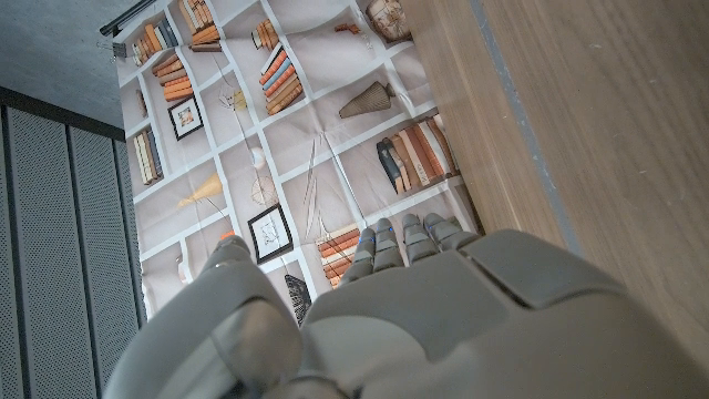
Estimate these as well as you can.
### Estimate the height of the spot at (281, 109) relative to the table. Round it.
35 cm

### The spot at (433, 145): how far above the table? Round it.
3 cm

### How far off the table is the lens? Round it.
16 cm

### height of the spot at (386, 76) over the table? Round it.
8 cm

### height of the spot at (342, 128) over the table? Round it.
21 cm

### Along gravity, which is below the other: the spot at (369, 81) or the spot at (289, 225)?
the spot at (369, 81)

